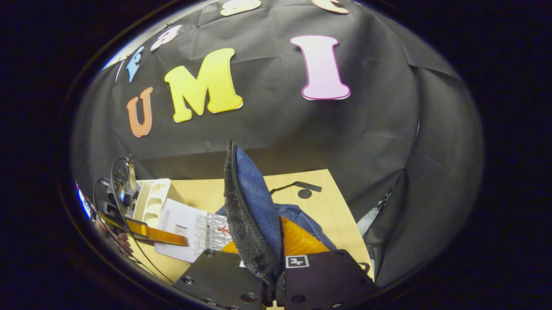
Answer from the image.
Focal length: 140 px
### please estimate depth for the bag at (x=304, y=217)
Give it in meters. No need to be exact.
It's 0.38 m away.

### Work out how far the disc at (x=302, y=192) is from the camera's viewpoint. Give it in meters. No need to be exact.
I'd estimate 0.57 m.

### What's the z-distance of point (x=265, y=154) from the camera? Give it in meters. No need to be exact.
Around 0.61 m.

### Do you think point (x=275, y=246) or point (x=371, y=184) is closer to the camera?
Point (x=275, y=246) is nearer the lens.

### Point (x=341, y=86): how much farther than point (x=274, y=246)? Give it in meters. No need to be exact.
0.33 m farther.

